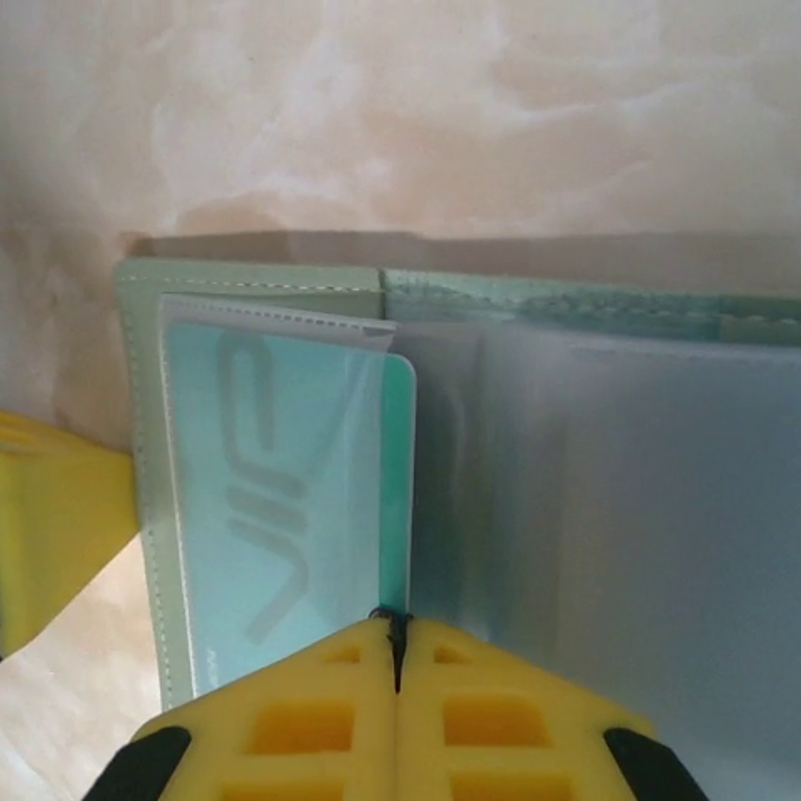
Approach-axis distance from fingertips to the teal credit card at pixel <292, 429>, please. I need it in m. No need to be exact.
About 0.03 m
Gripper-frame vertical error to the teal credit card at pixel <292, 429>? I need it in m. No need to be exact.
0.02 m up
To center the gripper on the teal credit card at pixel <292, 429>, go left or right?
Left
